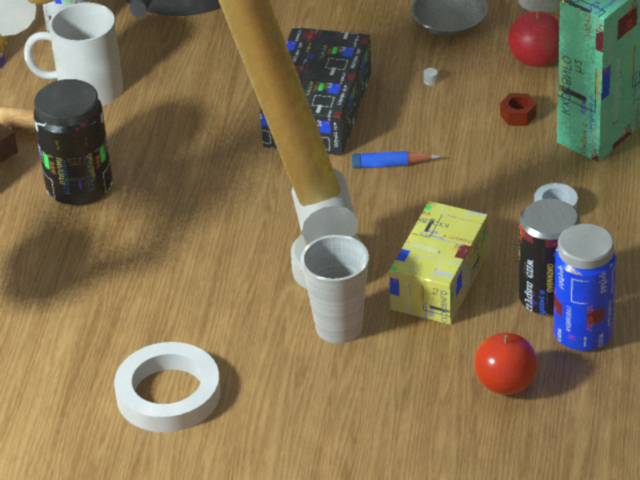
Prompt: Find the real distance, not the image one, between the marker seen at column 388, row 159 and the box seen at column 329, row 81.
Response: 0.13 meters

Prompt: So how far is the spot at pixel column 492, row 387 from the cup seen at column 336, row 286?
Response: 0.20 meters

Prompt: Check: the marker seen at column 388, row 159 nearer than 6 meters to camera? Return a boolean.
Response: True

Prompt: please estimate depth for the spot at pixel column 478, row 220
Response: 2.63 meters

